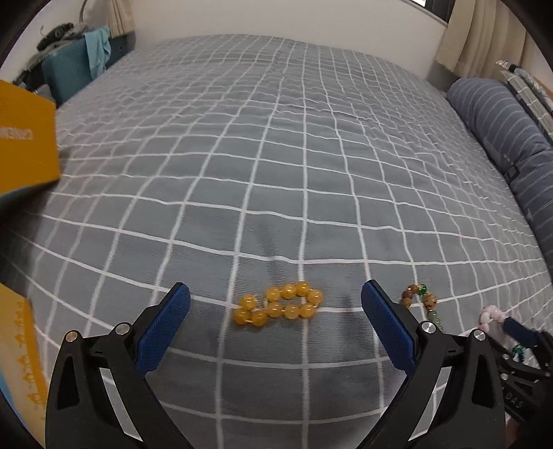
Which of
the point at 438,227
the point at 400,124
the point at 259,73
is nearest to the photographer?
the point at 438,227

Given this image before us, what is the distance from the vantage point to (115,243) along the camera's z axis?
132mm

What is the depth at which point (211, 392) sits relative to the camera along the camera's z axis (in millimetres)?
88

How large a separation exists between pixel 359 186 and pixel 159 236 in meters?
0.192

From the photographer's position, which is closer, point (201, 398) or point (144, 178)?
point (201, 398)

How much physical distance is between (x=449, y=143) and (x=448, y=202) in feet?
1.000

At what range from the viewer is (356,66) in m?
0.537

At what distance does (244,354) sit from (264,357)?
0.038 feet

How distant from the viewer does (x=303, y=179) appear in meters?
0.200

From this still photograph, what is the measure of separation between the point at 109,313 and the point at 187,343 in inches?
2.39

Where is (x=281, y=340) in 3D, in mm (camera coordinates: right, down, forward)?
(4, 66, 113)

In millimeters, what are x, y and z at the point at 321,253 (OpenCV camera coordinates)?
(34, 19, 152)

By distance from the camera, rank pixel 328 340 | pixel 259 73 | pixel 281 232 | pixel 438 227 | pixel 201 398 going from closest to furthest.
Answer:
1. pixel 201 398
2. pixel 328 340
3. pixel 281 232
4. pixel 438 227
5. pixel 259 73

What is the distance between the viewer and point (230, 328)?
114 millimetres

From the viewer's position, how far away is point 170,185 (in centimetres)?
17.5

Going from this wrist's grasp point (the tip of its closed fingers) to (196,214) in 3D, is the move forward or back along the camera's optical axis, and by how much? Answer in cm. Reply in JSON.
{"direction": "forward", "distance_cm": 2.9}

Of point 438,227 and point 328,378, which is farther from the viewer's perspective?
point 438,227

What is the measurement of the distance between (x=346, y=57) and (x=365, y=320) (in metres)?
0.852

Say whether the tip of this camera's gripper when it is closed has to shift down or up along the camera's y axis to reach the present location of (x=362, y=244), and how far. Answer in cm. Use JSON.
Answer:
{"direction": "up", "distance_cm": 2.1}

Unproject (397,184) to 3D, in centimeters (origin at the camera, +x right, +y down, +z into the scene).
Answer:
(14.7, -5.2, 22.2)

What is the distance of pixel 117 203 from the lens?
155 millimetres

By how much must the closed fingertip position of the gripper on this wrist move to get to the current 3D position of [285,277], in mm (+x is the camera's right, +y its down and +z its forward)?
(7, -2, 8)

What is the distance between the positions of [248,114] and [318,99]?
0.162 meters

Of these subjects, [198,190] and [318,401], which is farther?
[198,190]

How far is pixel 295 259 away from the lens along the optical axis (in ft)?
0.484

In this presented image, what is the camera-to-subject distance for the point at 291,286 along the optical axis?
133 mm

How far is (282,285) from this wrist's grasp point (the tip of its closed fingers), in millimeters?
7
